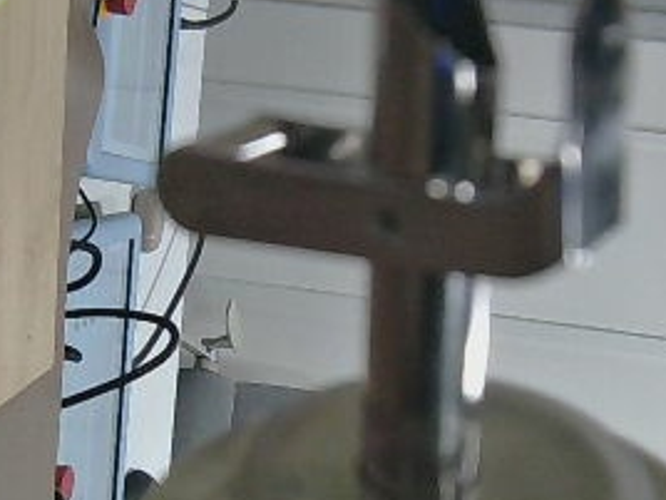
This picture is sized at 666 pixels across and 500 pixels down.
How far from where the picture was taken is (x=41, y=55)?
0.47m

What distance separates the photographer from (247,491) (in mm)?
172

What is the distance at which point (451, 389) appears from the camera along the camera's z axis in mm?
157

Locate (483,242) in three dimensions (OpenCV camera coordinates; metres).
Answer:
(0.018, -0.001, 0.142)

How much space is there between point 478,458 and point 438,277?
0.114 ft

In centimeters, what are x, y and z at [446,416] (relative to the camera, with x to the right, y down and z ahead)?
(1.6, 2.3, 15.8)

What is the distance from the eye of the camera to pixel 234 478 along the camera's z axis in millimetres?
178

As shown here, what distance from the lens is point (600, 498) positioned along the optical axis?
0.17m

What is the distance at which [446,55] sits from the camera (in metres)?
0.14

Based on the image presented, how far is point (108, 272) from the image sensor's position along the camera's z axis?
35.05 inches

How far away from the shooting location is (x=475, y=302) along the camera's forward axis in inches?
6.16

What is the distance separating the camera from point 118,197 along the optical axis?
0.94m

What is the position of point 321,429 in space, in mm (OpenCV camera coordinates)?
(-2, 29, 183)
